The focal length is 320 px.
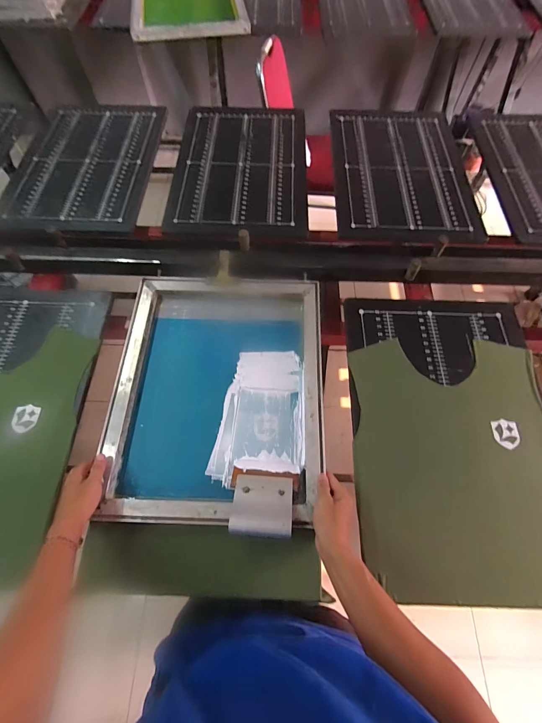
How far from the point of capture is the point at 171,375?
69.6 centimetres

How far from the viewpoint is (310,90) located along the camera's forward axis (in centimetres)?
182.7

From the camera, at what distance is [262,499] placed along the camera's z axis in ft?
1.779

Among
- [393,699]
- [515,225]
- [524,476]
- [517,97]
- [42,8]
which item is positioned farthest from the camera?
[517,97]

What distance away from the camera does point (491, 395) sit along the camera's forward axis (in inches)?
25.69

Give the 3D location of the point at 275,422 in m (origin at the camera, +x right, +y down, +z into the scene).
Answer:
(0.009, 0.122, 0.640)

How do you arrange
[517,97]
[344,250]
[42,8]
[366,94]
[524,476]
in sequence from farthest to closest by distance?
[366,94] → [517,97] → [42,8] → [344,250] → [524,476]

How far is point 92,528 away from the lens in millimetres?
558

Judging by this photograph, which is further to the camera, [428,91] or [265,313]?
[428,91]

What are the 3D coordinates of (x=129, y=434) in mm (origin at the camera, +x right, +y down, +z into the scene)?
(-277, 143, 627)

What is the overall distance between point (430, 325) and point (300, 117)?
841 mm

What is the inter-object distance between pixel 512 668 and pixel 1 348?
184.5 cm

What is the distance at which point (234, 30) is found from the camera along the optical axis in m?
1.206

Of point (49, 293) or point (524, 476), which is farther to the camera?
point (49, 293)

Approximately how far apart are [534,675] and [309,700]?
1374mm

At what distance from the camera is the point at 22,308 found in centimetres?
73.9

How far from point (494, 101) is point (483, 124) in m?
1.200

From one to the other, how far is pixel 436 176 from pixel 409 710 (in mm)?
1115

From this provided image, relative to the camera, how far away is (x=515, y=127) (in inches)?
40.55

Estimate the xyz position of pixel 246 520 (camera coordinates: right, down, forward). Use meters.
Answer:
(-0.039, 0.256, 0.517)

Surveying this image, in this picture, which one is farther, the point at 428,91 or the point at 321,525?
the point at 428,91

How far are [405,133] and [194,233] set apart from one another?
76.3 centimetres

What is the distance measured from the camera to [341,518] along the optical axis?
495mm
